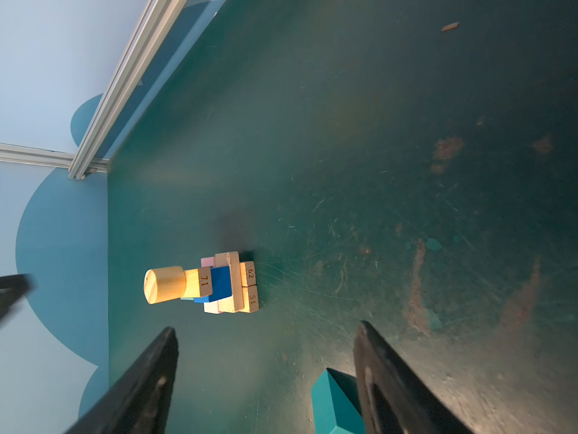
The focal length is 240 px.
Does a 50 millimeters forward stroke of the gripper carry the fingertips past the tan wooden cylinder?
[A] No
[B] Yes
A
In this image, should the gripper shift left or right to narrow the gap between itself and the tan wooden cylinder?
[A] right
[B] left
B
Relative to the teal block at (337,416), is the tan wooden cylinder up or down in the image?
[A] down
[B] up
B
Compared with the tan wooden cylinder, is the teal block at (337,416) further right or left in the photo?
[A] left
[B] right
B
